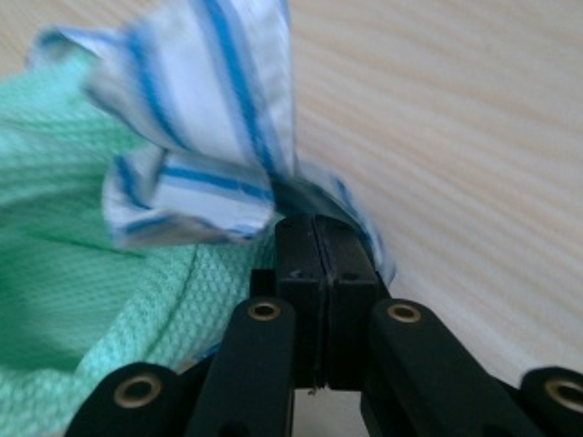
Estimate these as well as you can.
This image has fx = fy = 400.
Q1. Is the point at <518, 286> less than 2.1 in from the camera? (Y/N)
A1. N.

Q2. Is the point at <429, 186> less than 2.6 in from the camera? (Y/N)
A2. N.

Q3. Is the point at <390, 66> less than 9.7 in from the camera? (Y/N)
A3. Y.

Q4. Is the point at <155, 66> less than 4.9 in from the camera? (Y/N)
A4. Y.

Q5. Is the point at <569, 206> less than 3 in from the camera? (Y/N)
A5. N.

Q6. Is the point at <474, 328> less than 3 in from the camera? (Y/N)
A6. N.

